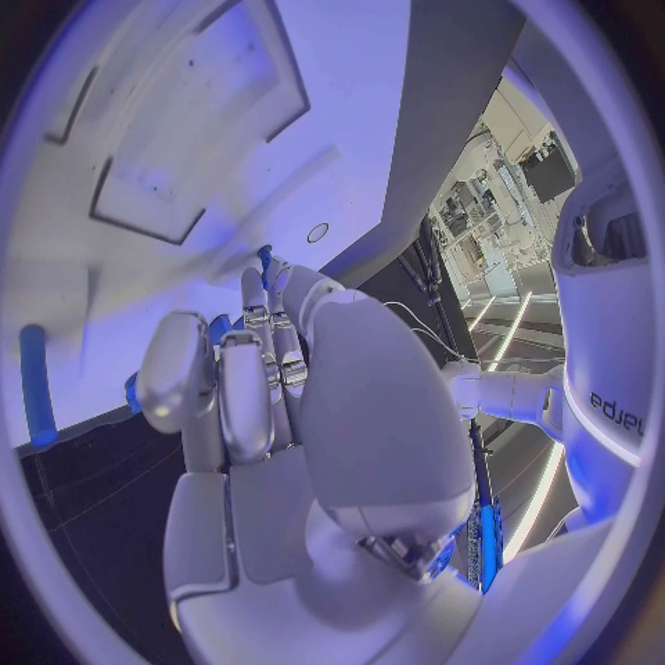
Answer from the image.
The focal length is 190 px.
| farther object (the point at [426, 162] | the point at [183, 279]) | point at [426, 162] |
| larger camera distance the point at [317, 173] or the point at [460, 207] | point at [460, 207] |
| depth at the point at [241, 180] (m) | 0.074 |
| the point at [460, 207] ↔ the point at [183, 279] distance (m) | 3.749 |
| the point at [403, 309] distance to camera (m) | 0.642 |
| straight-line distance the point at [243, 251] to the point at [403, 309] (m) | 0.624 |
| depth reading for the point at [243, 251] (m) | 0.119 |
